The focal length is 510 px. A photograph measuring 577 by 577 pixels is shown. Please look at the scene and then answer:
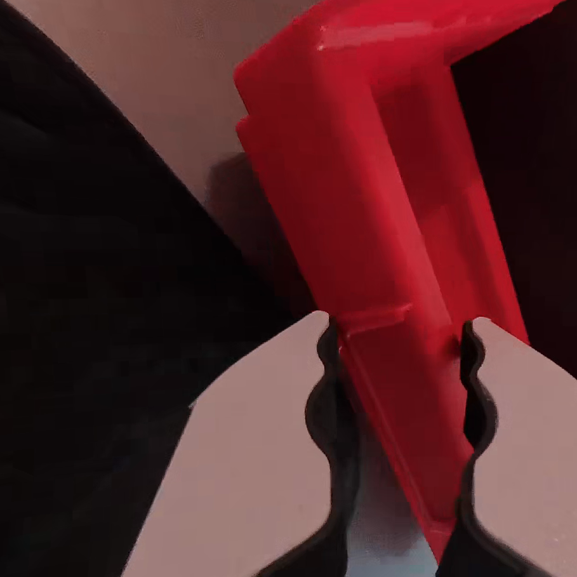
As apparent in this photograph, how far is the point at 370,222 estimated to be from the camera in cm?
12.4

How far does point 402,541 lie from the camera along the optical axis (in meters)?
0.191

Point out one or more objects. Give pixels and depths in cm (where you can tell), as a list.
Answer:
- black panel (565,192): 21.9 cm
- bin (386,139)

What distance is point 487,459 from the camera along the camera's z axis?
7.5 centimetres

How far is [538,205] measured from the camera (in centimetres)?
22.8

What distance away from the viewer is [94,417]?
11.2 centimetres

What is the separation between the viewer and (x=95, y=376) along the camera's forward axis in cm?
11.4

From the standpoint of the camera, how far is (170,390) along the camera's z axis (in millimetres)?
123
